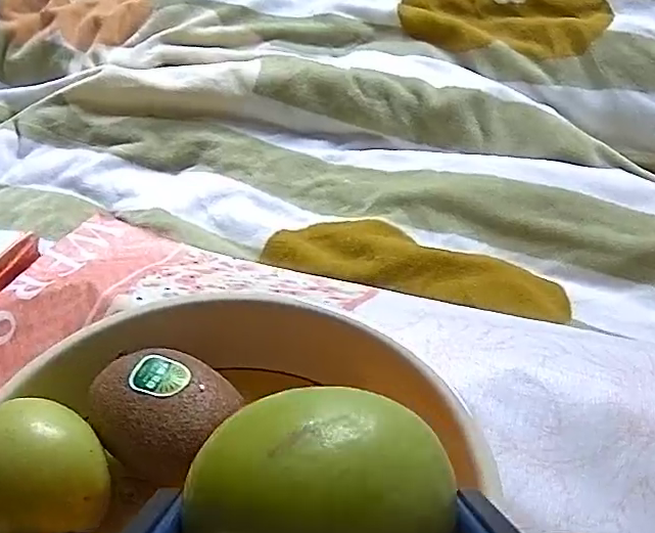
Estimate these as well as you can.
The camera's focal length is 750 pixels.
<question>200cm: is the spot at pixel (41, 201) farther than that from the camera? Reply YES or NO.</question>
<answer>NO</answer>
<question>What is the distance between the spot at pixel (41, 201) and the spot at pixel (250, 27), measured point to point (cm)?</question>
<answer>32.7cm</answer>
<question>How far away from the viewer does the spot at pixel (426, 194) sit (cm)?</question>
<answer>66.2cm</answer>
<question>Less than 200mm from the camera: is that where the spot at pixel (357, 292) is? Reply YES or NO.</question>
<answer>NO</answer>
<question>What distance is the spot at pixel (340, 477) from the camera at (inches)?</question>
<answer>4.5in</answer>
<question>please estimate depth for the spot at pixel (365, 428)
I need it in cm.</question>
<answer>12.2cm</answer>
